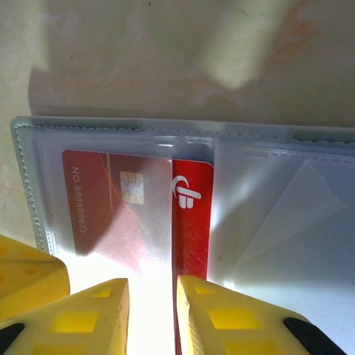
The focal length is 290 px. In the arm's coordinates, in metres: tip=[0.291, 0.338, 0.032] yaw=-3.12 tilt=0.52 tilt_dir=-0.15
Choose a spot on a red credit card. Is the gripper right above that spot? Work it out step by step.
Red credit card: at (192, 215)
Spot straight below the gripper: (167, 271)
Offset right in the image ≈ 0.009 m
Offset up in the image ≈ 0.025 m
Image right, in the arm's axes = (cos(yaw), sin(yaw)) = (cos(-3.12), sin(-3.12)) = (-1.000, -0.022)
Image up, in the arm's axes = (-sin(yaw), cos(yaw)) = (0.022, -1.000)
Move = offset right × image right + offset up × image up = 0.009 × (-1.000, -0.022) + 0.025 × (0.022, -1.000) = (-0.008, -0.025) m
New position = tip + move = (0.291, 0.338) + (-0.008, -0.025) = (0.283, 0.313) m
Distance to move = √((-0.008)² + (-0.025)²) = 0.026 m
Lined up (within 0.02 m)? 0.026 ≥ 0.02, so no
